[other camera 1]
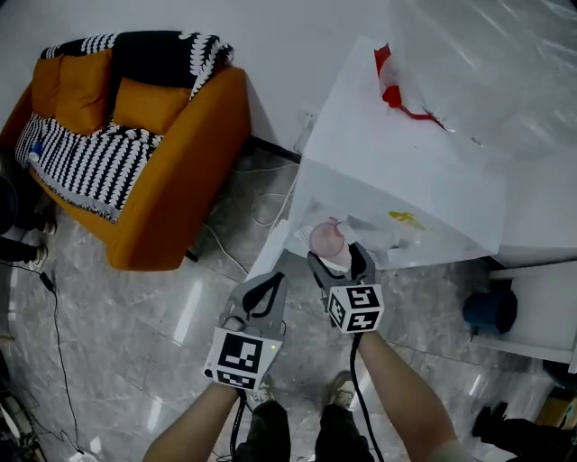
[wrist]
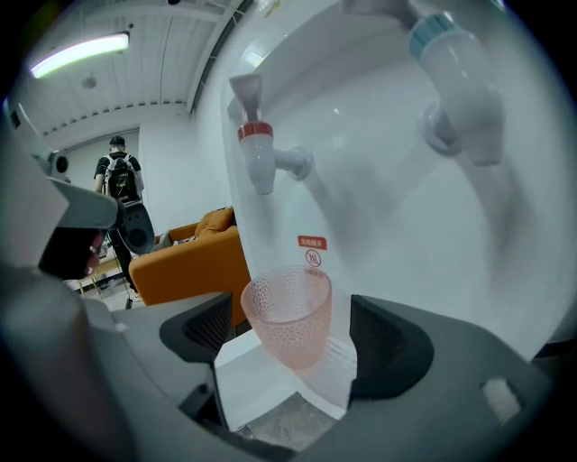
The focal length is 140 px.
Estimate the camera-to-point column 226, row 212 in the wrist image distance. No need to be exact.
Looks like 1.0 m.
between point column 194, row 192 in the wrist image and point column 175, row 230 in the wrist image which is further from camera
My answer is point column 194, row 192 in the wrist image.
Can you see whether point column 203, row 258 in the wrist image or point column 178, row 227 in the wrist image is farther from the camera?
I'd go with point column 178, row 227 in the wrist image.
